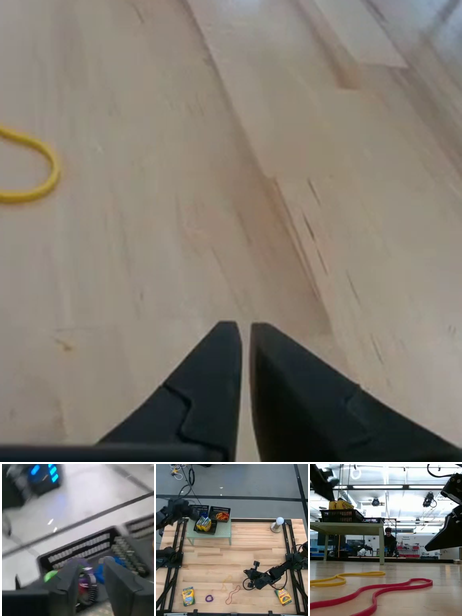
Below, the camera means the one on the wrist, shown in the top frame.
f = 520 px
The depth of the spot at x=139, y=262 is 6.8 in.
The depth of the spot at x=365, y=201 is 9.1 in.
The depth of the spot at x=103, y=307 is 6.2 in.
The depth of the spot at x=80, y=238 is 6.7 in.
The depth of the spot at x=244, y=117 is 9.5 in.
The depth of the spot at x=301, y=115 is 10.1 in.
